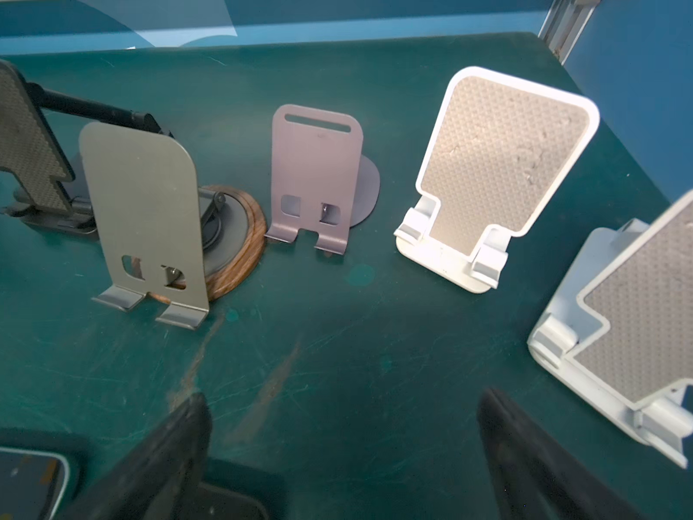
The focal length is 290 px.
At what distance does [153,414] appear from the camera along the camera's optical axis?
0.155 metres

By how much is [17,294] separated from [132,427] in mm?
131

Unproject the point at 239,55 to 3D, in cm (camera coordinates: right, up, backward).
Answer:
(-13.5, 23.9, -35.3)

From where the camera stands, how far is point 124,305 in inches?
6.84

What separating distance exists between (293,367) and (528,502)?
4.66 inches

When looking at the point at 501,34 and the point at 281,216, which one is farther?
the point at 501,34

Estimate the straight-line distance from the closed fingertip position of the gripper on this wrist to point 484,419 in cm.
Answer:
4.9

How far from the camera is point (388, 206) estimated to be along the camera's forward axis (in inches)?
9.08

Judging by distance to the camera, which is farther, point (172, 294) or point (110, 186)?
point (172, 294)

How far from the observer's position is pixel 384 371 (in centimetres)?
16.9

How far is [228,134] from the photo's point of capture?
274mm

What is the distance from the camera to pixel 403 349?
17.6 centimetres

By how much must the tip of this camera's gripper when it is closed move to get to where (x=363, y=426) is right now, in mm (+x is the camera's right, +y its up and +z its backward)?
(12, -33, -59)

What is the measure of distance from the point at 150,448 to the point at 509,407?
0.099 metres

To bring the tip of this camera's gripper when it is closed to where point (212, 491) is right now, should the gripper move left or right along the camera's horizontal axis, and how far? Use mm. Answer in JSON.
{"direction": "left", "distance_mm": 61}

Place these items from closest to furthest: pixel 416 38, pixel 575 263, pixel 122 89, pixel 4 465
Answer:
1. pixel 4 465
2. pixel 575 263
3. pixel 122 89
4. pixel 416 38

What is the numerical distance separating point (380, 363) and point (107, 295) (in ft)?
0.572

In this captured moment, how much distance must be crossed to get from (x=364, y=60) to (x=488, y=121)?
0.260m

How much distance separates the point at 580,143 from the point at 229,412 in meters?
0.210

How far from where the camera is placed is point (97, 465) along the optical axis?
0.144 metres

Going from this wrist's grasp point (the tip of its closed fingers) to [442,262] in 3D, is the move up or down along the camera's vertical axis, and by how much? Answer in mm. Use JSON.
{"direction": "up", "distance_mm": 47}

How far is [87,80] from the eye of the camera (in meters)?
0.324

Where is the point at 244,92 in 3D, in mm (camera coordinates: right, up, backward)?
(-113, 171, -310)

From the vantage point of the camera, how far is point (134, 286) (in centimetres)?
18.0

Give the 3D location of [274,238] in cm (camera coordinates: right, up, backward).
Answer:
(-5.2, 1.5, -20.6)

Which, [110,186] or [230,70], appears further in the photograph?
[230,70]

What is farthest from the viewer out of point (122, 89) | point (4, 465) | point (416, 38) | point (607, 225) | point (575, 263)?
point (416, 38)
